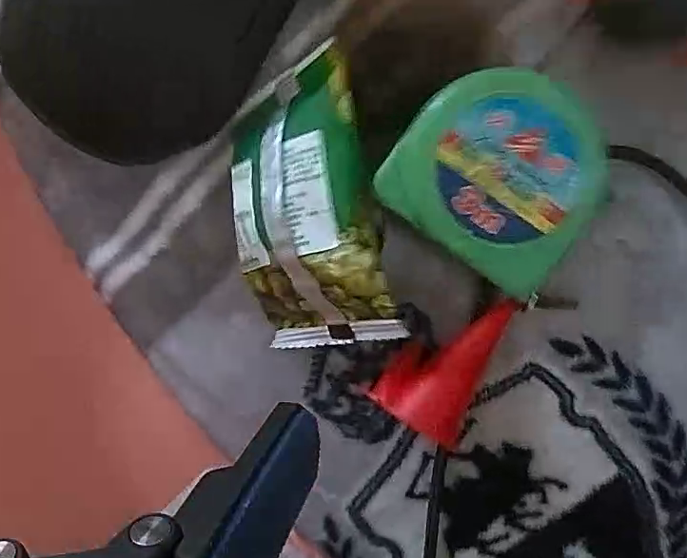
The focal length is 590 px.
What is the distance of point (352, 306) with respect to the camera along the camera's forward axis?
163mm

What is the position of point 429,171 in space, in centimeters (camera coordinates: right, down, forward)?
(2.1, -2.7, 14.6)

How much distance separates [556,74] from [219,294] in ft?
0.446

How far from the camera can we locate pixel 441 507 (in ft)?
0.613

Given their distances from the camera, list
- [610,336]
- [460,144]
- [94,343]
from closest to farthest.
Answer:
[460,144] → [610,336] → [94,343]

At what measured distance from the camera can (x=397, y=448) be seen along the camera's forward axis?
7.49 inches

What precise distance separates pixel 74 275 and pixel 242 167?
0.100 m

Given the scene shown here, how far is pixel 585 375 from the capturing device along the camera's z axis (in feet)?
0.554

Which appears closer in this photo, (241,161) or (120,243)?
(241,161)

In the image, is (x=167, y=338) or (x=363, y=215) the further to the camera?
(x=167, y=338)

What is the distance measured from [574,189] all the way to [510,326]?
0.051 meters

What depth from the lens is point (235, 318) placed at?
20.7 centimetres

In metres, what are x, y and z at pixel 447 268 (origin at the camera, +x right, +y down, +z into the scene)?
(0.032, -0.003, 0.181)

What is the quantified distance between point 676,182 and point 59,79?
201 mm

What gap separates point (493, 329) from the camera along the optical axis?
166 mm

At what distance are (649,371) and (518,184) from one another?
7.4 cm

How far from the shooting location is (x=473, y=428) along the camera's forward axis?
182 mm

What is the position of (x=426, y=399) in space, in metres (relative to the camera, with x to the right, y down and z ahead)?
(0.023, 0.034, 0.163)

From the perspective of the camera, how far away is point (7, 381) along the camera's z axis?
154mm

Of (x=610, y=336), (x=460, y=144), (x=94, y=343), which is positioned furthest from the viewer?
(x=94, y=343)

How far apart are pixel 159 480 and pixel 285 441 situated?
0.305 ft

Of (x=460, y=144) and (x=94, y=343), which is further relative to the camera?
(x=94, y=343)

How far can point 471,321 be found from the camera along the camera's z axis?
0.179 metres
